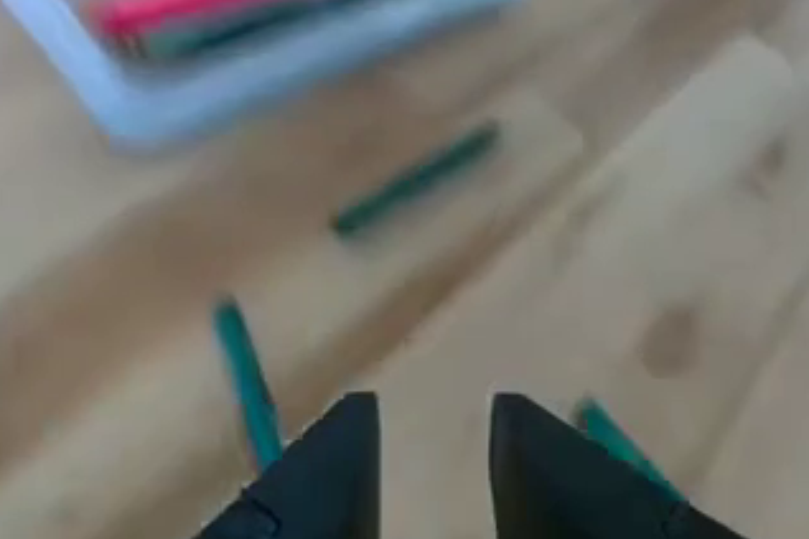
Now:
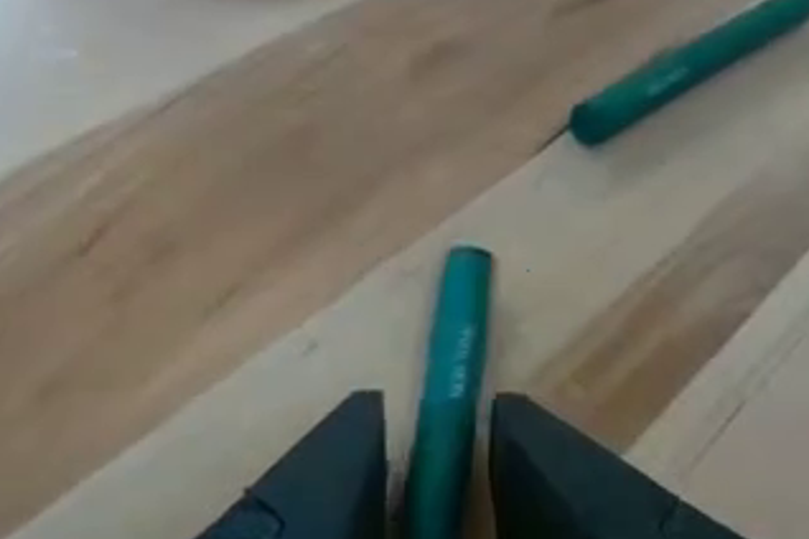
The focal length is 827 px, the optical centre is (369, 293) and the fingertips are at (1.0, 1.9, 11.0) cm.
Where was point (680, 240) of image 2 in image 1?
[393, 284]
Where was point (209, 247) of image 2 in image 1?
[134, 312]
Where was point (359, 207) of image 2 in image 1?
[215, 279]
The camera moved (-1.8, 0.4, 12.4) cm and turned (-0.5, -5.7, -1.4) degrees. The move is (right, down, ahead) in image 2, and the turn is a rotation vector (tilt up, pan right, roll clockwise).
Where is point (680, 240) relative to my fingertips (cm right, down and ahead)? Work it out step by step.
Same point in image 1: (393, 284)
Lens distortion: small
Corrected for the turn = (393, 284) rotated by (0.5, 5.7, 1.4) degrees = (476, 278)
Disparity in x = 476 - 680 = -204 px
Pixels from centre = 476 - 369 = 107 px
Depth = (focal length × move right - pixels from centre × move ahead) / disparity = (827 × (-1.8) - 107 × 12.4) / (-204) = (-1488.6 - 1326.8) / (-204) = -2815.4 / (-204) = 13.8 cm
Right of the camera = (x - centre x) × depth / focal length = (680 - 369) × 13.8 / 827 = 5.2 cm
Down from the camera = (y - centre y) × depth / focal length = (240 - 293) × 13.8 / 827 = -0.9 cm
Offset = (right, down, depth) - fingertips = (5.2, -0.9, 13.8) - (1.0, 1.9, 11.0) = (4.2, -2.8, 2.8) cm
Would closing now pinch that exact spot? no
